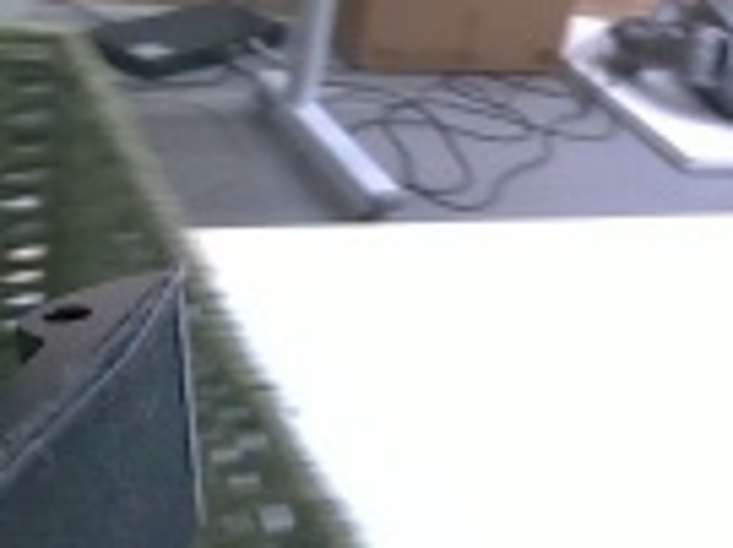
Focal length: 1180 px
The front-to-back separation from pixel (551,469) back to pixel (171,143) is 1.7 m.
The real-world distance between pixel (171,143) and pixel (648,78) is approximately 1.2 m.
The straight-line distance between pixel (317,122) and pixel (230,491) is 1.9 m.
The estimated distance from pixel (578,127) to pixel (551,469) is 2.2 m.
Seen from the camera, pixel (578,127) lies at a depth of 2.5 m.
